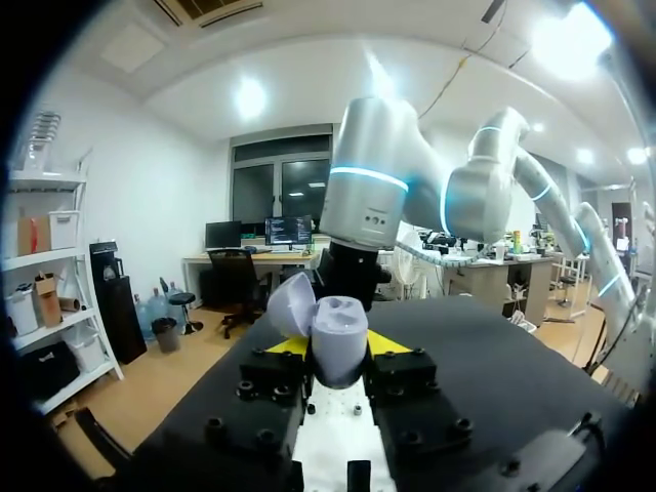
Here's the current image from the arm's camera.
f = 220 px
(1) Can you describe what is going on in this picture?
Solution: A gripper is holding a pale, cup-like object above a dark table, with another pale piece right beside it. A jointed robot arm with glowing rings stands across the table. Behind it is a bright room with shelves, desks, monitors and an office chair.
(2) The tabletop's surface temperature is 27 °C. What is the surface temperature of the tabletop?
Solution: 27 °C
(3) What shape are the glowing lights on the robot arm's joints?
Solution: They are ring-shaped bands that wrap around the arm.
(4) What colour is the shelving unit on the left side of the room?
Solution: The shelving unit is white.
(5) How far away does the spot at pixel [301, 113] sit from the point where this was shot? Measure in feet.
Solution: approx. 7.6 feet
(6) What's the depth of the case near [338, 336] in this frame? Measure in feet.
Solution: approx. 0.3 feet
